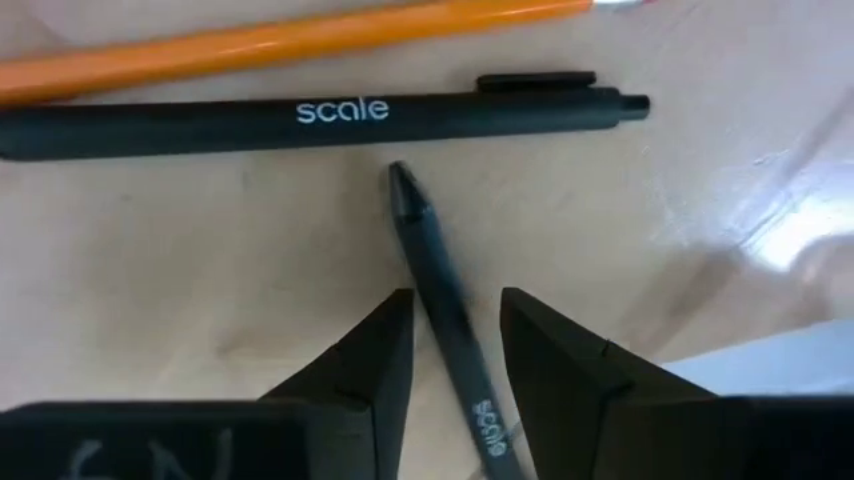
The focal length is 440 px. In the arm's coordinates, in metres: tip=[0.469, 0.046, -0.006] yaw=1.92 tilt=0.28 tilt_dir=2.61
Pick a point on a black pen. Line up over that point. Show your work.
Black pen: pixel (430, 260)
Spot straight below the gripper: (464, 311)
Gap right in the image: about -0.010 m
Gap up in the image: about 0.014 m
Image right, in the arm's axes = (cos(yaw), sin(yaw)) = (cos(1.92), sin(1.92)) = (-0.342, 0.940)
Image up, in the arm's axes = (-sin(yaw), cos(yaw)) = (-0.940, -0.342)
Move = gap right * image right + gap up * image up = -0.010 * (-0.342, 0.940) + 0.014 * (-0.940, -0.342) = (-0.010, -0.014) m
New position = tip + move = (0.469, 0.046) + (-0.010, -0.014) = (0.459, 0.032) m
Length of the move = sqrt((-0.010)^2 + (-0.014)^2) = 0.017 m
Lined up already (within 0.02 m)? 0.017 < 0.02, so yes
